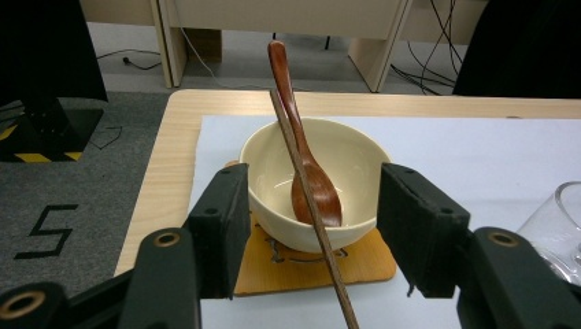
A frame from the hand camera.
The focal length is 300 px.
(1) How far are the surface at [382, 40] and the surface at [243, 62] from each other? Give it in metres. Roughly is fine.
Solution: Close to 0.90 m.
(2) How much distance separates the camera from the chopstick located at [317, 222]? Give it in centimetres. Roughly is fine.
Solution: The camera is 18 cm from the chopstick located at [317, 222].
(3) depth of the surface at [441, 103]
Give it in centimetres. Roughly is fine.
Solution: Depth: 50 cm.
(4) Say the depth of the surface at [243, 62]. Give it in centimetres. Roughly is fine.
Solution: Estimated at 199 cm.
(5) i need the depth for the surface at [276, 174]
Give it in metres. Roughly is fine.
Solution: Roughly 0.27 m.
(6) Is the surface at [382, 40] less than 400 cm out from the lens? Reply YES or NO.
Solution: YES
